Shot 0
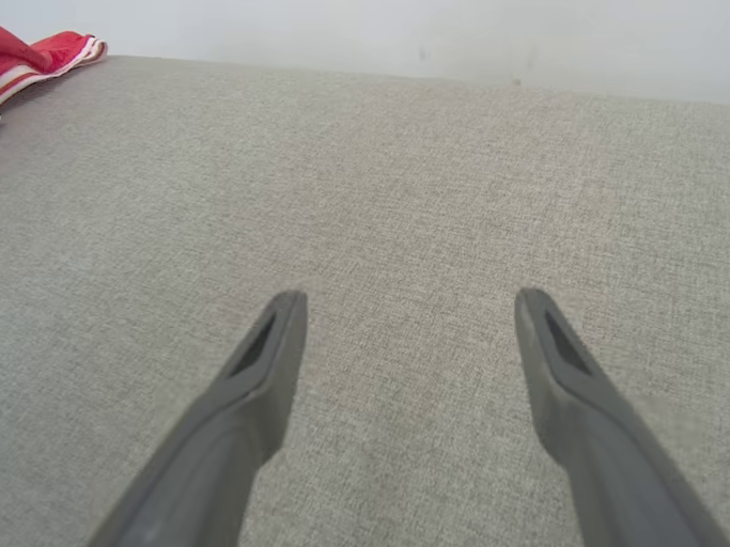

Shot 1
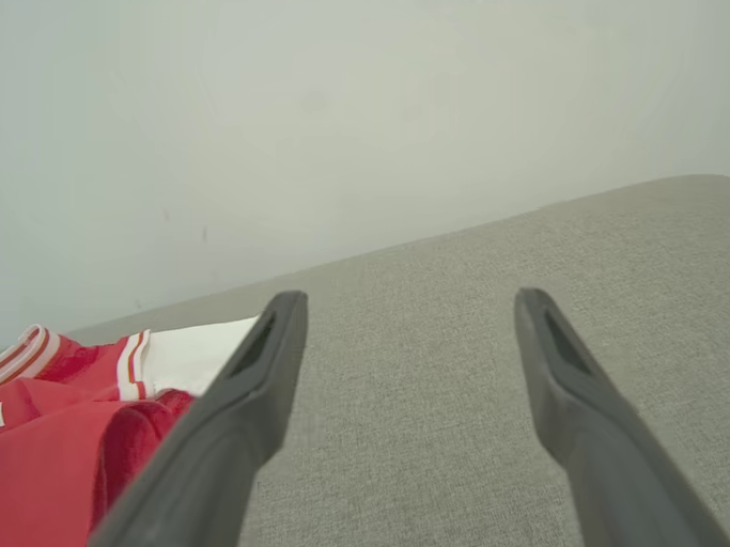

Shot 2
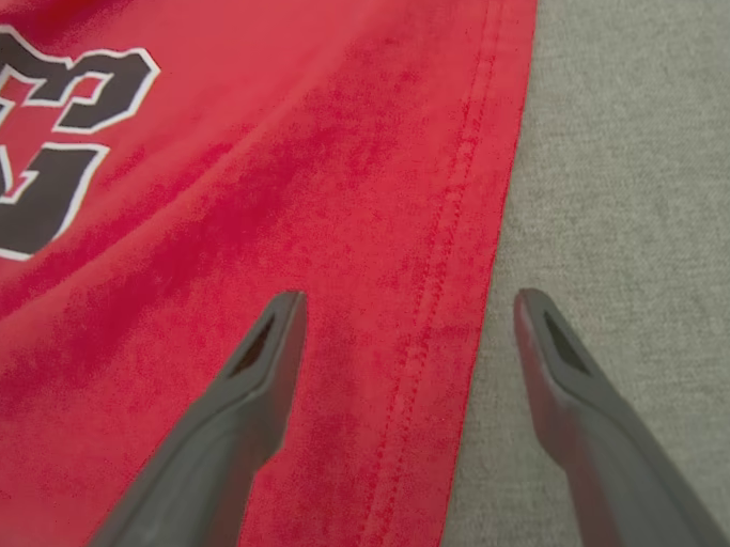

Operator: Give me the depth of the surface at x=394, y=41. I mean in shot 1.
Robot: 560mm.
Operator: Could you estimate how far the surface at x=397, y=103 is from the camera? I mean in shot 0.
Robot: 292mm.
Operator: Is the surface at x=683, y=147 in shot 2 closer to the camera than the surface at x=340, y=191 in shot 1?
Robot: Yes.
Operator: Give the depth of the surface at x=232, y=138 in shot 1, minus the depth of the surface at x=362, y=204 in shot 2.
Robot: 457mm.
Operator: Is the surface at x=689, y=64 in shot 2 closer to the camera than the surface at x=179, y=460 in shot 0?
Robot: No.
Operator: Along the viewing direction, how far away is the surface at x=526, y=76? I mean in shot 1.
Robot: 577mm.
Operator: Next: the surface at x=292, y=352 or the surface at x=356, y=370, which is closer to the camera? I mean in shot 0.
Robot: The surface at x=292, y=352.
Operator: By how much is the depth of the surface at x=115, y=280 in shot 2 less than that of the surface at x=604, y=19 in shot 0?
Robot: 237mm.
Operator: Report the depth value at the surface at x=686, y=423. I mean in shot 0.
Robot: 139mm.
